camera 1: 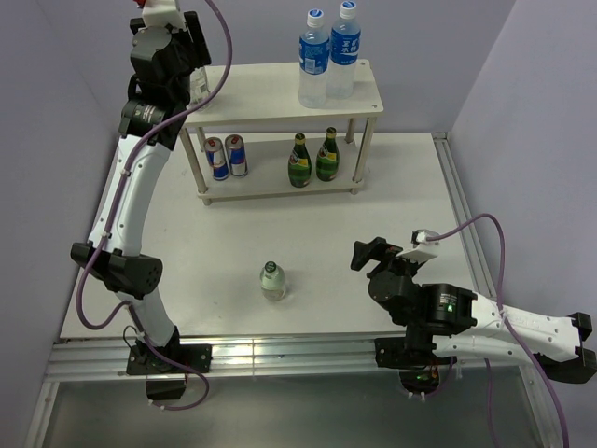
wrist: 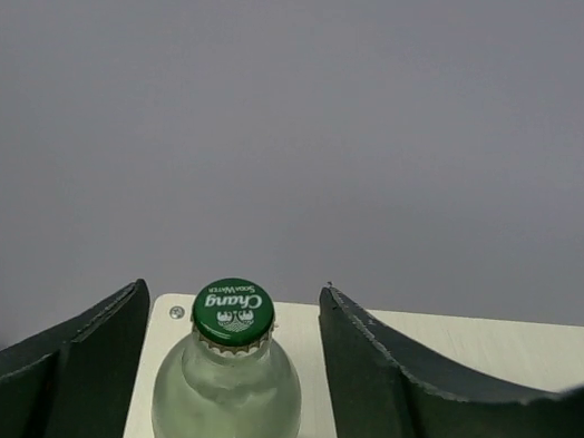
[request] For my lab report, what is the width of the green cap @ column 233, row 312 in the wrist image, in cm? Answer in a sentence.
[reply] The width of the green cap @ column 233, row 312 in the wrist image is 2.6 centimeters.
